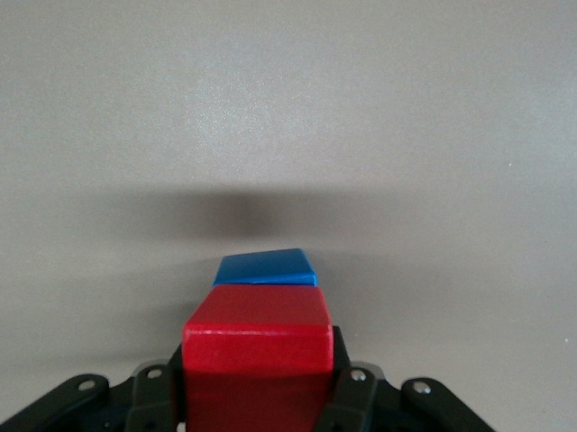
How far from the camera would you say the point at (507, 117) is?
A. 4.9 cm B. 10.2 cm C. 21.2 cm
C
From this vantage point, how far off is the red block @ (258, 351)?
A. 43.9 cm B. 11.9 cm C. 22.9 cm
B
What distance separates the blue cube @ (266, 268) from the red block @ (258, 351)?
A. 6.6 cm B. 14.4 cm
A
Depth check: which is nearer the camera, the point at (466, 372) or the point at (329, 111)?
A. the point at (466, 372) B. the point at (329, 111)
B
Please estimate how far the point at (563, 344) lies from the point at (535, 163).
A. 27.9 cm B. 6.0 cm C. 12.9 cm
C
